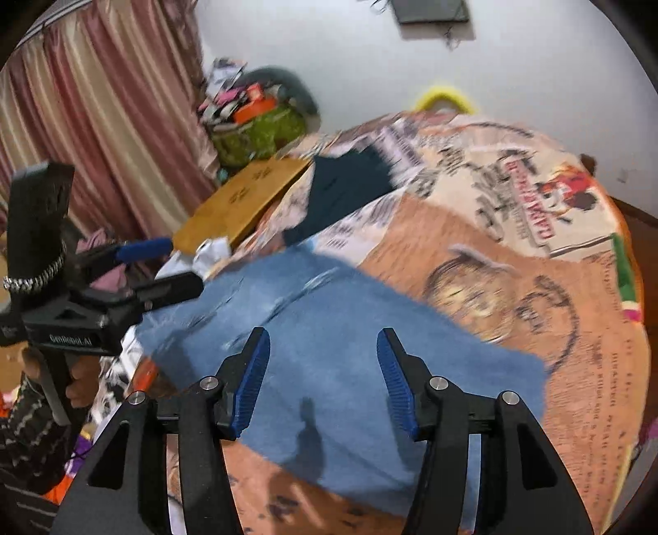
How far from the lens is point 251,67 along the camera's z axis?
1411 millimetres

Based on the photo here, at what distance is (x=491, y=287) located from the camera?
278mm

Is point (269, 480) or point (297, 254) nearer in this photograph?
point (269, 480)

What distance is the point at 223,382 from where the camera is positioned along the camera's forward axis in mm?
76

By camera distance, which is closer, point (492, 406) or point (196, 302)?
point (492, 406)

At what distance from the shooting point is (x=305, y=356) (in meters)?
0.214

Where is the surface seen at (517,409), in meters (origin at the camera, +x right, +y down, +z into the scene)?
(0.061, 0.042, 0.053)

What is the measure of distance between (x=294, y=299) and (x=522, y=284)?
0.318m

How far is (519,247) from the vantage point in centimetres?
32.5

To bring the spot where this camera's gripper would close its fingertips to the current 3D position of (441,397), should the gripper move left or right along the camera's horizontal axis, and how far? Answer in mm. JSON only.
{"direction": "right", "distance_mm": 35}

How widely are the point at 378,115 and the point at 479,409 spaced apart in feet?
5.588

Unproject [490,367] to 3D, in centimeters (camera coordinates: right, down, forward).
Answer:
(15.5, 8.6, 18.5)

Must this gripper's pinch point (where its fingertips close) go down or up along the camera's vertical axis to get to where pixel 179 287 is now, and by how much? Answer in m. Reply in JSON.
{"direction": "up", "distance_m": 0.028}

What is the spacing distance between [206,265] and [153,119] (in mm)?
1455

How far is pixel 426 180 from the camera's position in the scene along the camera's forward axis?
1.307ft

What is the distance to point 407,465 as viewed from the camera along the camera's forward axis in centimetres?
13.3

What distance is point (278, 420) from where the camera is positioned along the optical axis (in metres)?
0.164

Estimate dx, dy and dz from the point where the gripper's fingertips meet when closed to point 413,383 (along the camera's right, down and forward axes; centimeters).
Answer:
(2.9, 0.0, -5.5)

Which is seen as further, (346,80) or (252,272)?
(346,80)

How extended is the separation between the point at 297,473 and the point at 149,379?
8.87 inches

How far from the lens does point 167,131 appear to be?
4.291 ft

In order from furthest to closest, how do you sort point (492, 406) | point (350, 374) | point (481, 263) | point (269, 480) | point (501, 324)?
1. point (481, 263)
2. point (501, 324)
3. point (350, 374)
4. point (269, 480)
5. point (492, 406)

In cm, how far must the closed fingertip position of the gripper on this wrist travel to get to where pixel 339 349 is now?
9.6

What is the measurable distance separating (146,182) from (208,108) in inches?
28.17

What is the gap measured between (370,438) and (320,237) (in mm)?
300

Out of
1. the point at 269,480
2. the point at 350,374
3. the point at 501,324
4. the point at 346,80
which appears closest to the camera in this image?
the point at 269,480

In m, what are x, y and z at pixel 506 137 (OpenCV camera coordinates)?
(0.481, -0.354, 0.459)
